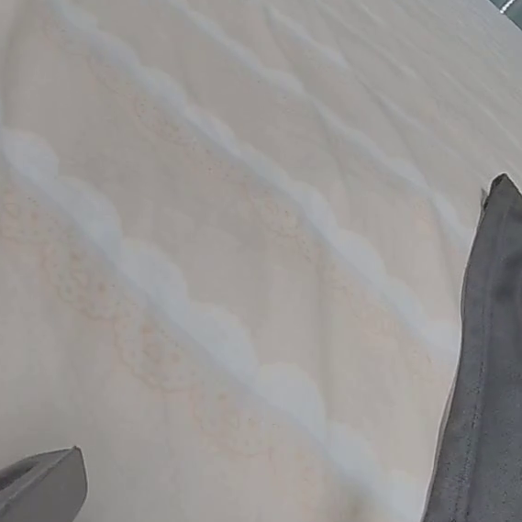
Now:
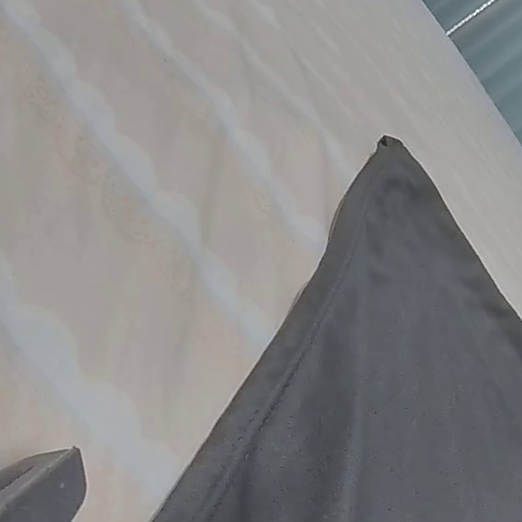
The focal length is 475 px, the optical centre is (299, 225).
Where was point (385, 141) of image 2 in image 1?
[496, 183]
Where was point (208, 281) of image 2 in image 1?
[345, 470]
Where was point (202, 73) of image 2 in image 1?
[279, 167]
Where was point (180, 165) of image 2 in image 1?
[280, 316]
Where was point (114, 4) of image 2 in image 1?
[152, 104]
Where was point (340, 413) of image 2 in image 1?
out of view
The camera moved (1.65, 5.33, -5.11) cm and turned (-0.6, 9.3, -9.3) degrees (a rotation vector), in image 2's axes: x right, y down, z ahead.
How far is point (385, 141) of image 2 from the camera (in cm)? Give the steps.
Same point in image 1: (496, 183)
Lens distortion: too large to triangulate
Estimated depth ~ 37.7 cm
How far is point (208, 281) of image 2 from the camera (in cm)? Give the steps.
Same point in image 1: (345, 470)
Lens distortion: too large to triangulate
Estimated depth ~ 19.3 cm
